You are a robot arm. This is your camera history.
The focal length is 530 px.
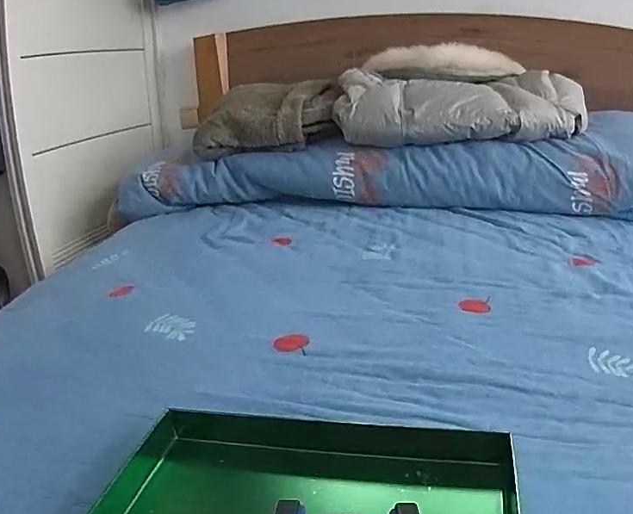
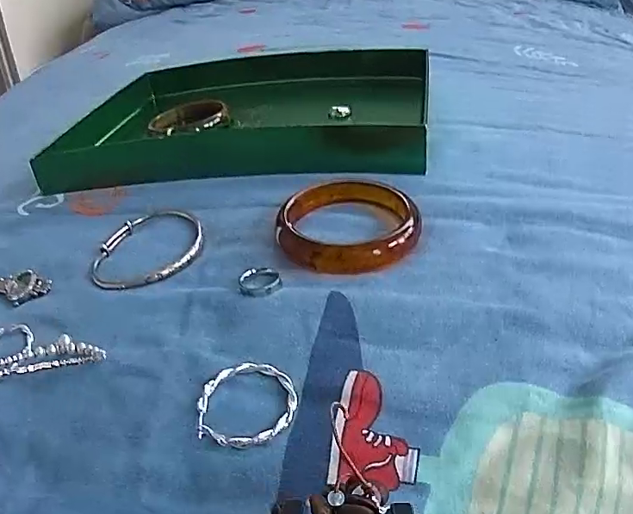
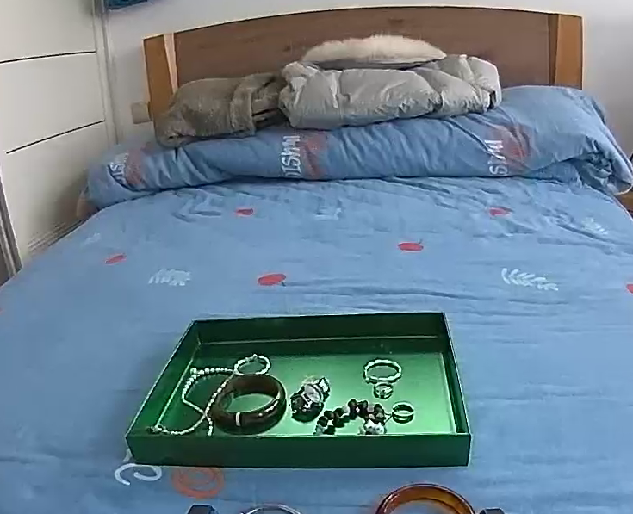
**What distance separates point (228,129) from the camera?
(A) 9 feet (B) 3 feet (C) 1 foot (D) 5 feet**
(D)

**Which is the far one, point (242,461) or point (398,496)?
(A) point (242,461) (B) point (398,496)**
(A)

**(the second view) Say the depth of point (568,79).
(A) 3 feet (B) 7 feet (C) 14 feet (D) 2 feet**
(D)

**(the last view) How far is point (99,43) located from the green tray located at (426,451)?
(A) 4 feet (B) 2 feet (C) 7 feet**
(C)

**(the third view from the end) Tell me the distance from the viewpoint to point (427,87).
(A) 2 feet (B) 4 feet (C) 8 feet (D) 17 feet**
(B)

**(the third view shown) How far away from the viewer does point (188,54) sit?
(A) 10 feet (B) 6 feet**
(B)

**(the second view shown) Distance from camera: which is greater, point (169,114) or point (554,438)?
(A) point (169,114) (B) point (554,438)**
(A)

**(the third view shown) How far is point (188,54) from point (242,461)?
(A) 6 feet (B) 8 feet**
(A)

